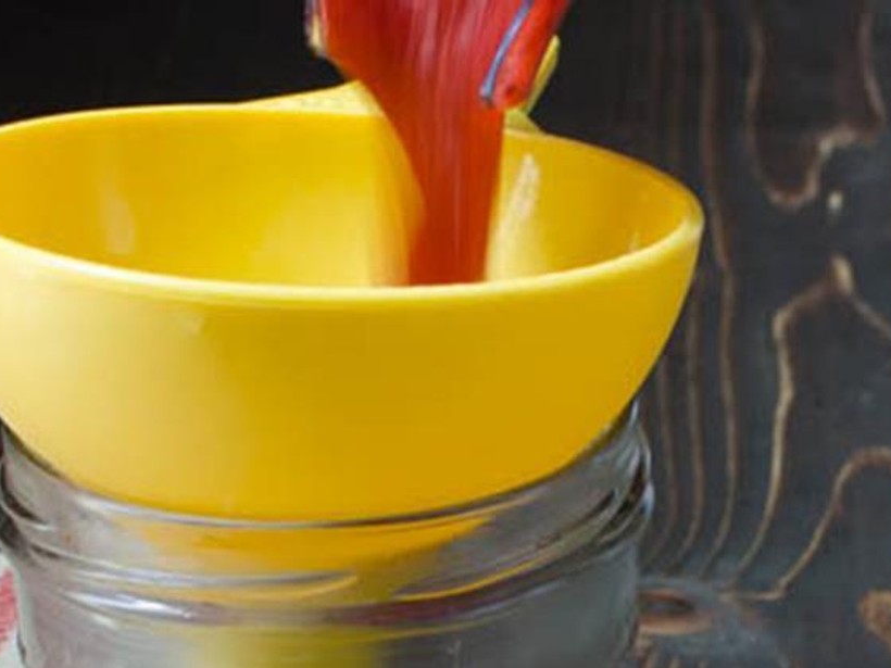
Query: I'd like the distance from the camera to the funnel rim at (293, 292).
[A] 251 millimetres [B] 150 millimetres [C] 422 millimetres
Result: [C]
Query: I'd like the distance from the camera to the jar rim at (315, 550).
[A] 452 millimetres [B] 77 millimetres [C] 250 millimetres [D] 138 millimetres
Result: [A]
Query: I'd like the distance from the camera to the point at (392, 444).
[A] 123 millimetres [B] 65 millimetres [C] 434 millimetres [D] 231 millimetres
Result: [C]
Query: I'd like the distance from the camera to the yellow plastic funnel at (289, 347).
[A] 879 millimetres [B] 1826 millimetres [C] 204 millimetres [D] 424 millimetres
Result: [D]
Query: I'd like the distance from the camera to the point at (195, 140).
[A] 2235 millimetres [B] 245 millimetres [C] 512 millimetres [D] 1070 millimetres
Result: [C]
